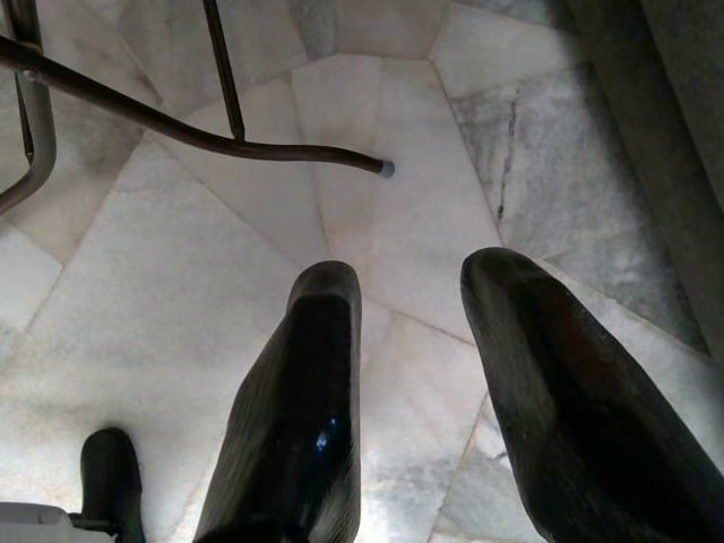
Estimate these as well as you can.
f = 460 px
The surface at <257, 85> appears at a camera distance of 28.9 in.
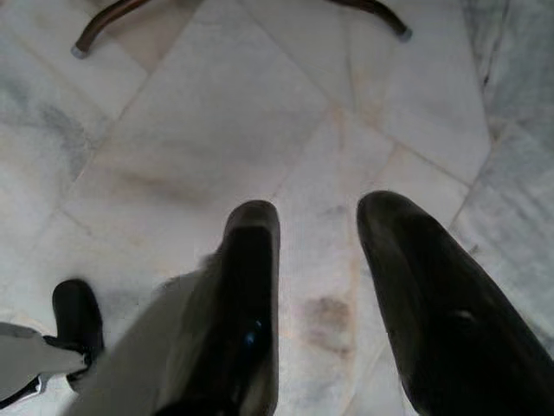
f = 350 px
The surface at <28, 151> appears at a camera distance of 24.7 in.
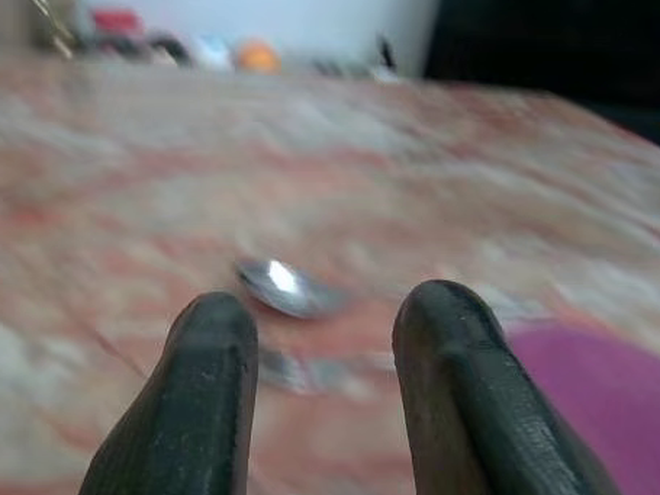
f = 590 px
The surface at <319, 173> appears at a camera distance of 19.7 in.
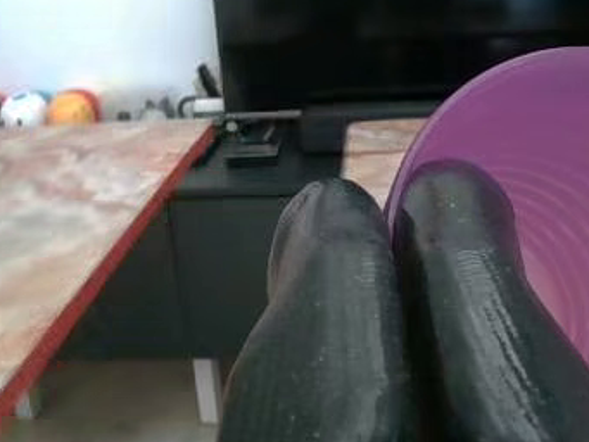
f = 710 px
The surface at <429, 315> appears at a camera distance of 2.8 in.
